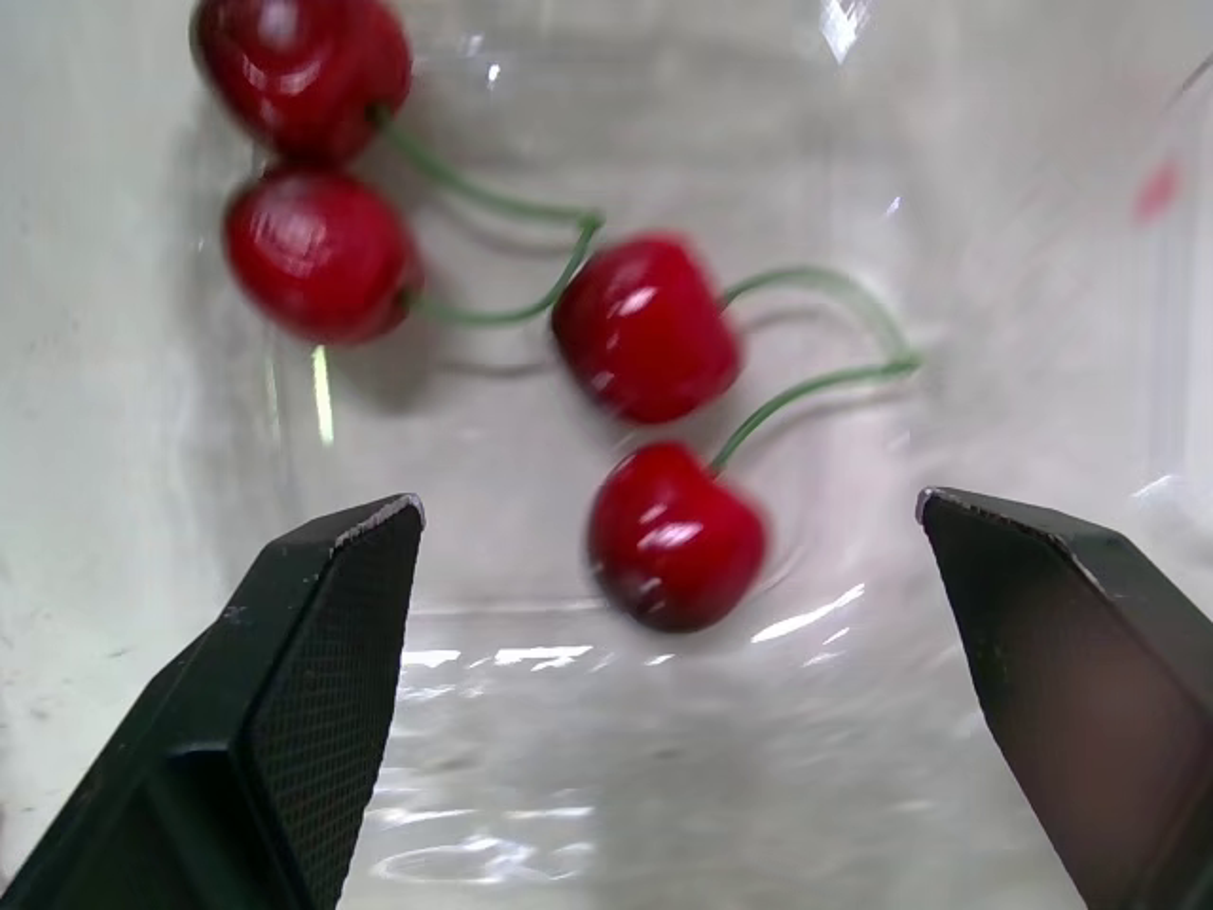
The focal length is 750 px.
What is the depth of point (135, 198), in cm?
12.9
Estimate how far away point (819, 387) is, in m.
0.138
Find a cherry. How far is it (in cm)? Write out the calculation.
Pixel: (323, 251)
Endpoints: (265, 177), (381, 332)
Apparent span = √((381 − 265)² + (332 − 177)²) = 194 px
Real span ≈ 2.8 cm
Depth = focal length × real span / apparent span = 750 × 2.8 / 194 = 10.8 cm
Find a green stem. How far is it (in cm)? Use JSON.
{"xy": [436, 308], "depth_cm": 13.3}
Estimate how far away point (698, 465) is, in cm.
12.7
